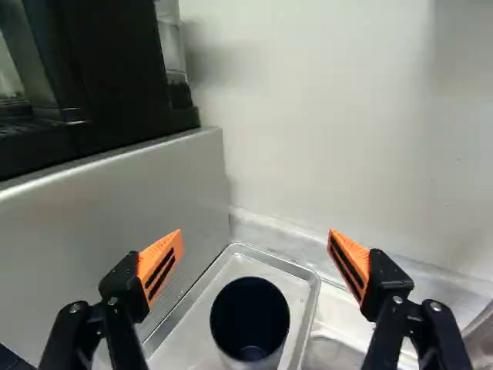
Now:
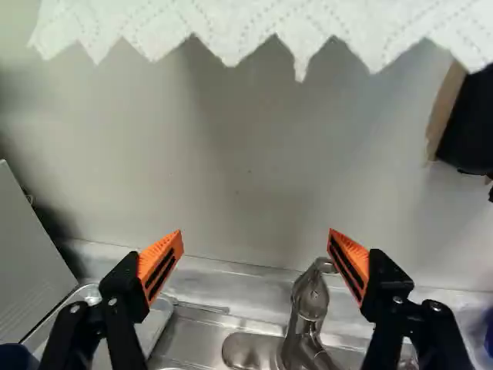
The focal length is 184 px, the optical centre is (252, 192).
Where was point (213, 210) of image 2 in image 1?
[389, 195]
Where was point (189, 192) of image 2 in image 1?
[369, 174]
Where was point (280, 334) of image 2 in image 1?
hidden
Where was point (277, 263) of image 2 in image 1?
[440, 262]
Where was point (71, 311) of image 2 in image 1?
on the gripper
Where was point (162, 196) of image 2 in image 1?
[335, 175]
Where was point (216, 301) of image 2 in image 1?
hidden
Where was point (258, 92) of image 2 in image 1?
out of view
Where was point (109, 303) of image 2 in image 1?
on the gripper
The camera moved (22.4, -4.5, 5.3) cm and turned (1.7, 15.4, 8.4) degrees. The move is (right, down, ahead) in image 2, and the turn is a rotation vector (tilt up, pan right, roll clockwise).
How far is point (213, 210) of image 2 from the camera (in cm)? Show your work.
Same point in image 1: (389, 195)
Lens distortion: small
Corrected for the turn = (389, 195) rotated by (-1.7, -15.4, -8.4) degrees = (323, 186)
Shift in x = 323 - 213 = 110 px
Pixels from centre = 323 - 252 = 71 px
Depth = (focal length * move right - pixels from centre * move ahead) / shift = (184 * 22.4 - 71 * 5.3) / 110 = (4121.6 - 376.3) / 110 = 3745.3 / 110 = 34.0 cm
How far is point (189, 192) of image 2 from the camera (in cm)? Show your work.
Same point in image 1: (369, 174)
Lens distortion: small
Corrected for the turn = (369, 174) rotated by (-1.7, -15.4, -8.4) degrees = (305, 170)
Shift in x = 305 - 189 = 116 px
Pixels from centre = 305 - 252 = 53 px
Depth = (focal length * move right - pixels from centre * move ahead) / shift = (184 * 22.4 - 53 * 5.3) / 116 = (4121.6 - 280.9) / 116 = 3840.7 / 116 = 33.1 cm
